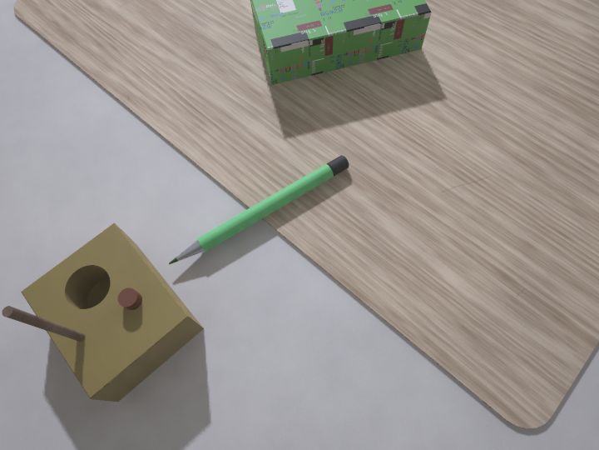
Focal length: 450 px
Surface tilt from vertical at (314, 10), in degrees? 90°.
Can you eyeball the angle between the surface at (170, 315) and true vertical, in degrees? 90°.
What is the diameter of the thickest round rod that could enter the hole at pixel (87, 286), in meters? 0.024m.
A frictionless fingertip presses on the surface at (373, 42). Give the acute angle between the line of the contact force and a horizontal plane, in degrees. 0°.
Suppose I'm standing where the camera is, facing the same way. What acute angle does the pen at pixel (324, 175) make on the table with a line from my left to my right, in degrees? 32°.
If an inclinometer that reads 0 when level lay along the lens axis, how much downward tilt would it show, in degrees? 66°.
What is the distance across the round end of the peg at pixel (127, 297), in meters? 0.010m.
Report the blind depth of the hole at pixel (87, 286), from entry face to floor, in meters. 0.025m.
